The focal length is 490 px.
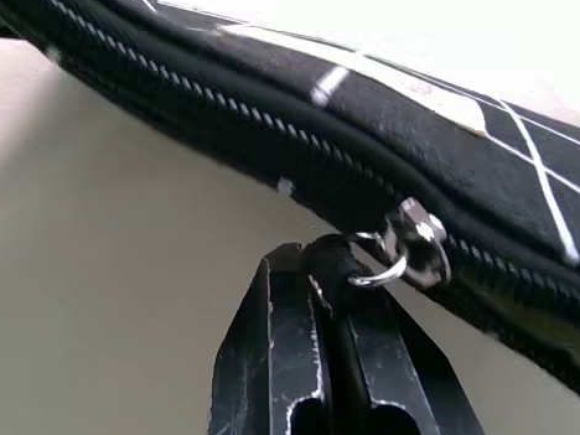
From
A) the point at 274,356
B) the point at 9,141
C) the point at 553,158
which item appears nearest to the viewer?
the point at 274,356

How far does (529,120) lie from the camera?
0.354ft

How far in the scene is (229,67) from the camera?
0.070m

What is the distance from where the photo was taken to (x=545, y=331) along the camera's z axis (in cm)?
7.0

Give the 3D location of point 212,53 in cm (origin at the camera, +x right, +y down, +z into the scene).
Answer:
(-1.1, -2.4, 7.0)

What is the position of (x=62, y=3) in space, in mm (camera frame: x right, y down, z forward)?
(-32, -30, 67)

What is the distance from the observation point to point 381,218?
7.2cm

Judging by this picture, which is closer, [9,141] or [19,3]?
[19,3]

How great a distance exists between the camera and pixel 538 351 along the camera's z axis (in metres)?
0.072

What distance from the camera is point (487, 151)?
83 millimetres

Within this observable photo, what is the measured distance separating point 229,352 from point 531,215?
48 mm

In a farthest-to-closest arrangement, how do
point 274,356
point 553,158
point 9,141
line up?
point 9,141, point 553,158, point 274,356

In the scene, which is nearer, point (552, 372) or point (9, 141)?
point (552, 372)

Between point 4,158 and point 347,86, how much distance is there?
0.434ft

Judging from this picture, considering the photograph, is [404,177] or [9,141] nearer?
[404,177]

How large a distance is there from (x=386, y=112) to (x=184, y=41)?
32 millimetres

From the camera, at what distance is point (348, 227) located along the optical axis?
0.075m

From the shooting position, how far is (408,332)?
71mm

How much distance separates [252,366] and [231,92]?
0.037 meters

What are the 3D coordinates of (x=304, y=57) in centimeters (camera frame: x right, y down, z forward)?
(0.2, -2.6, 7.8)

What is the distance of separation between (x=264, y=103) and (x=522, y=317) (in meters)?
0.047

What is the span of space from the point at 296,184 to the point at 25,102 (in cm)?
13.5

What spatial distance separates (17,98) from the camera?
165mm
